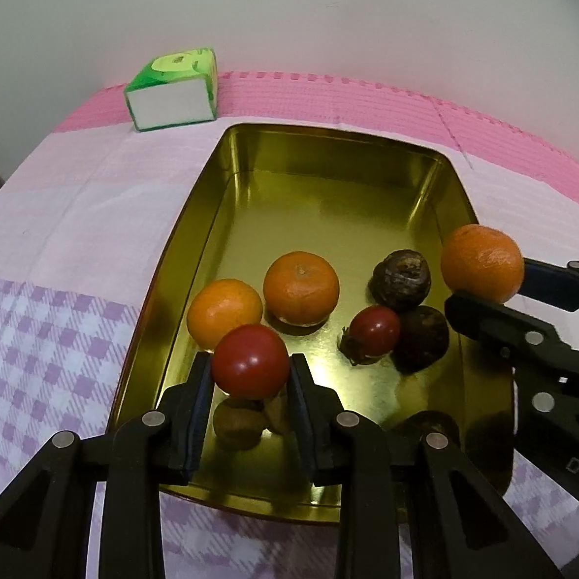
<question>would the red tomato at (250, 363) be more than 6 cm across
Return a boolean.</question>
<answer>false</answer>
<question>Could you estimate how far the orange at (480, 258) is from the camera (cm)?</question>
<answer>9.4 cm</answer>
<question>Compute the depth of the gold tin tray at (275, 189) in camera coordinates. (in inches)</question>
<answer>9.1 in</answer>
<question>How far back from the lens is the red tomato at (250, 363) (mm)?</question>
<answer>102 mm</answer>
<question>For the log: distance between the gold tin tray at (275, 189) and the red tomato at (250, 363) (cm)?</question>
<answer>16.6 cm</answer>
